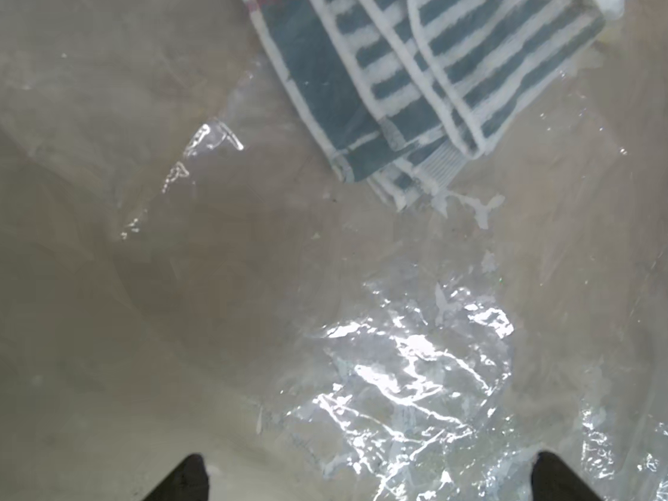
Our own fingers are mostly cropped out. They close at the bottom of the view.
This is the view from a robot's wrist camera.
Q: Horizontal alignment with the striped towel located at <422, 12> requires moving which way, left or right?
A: right
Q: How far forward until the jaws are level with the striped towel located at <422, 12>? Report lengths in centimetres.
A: 16.7 centimetres
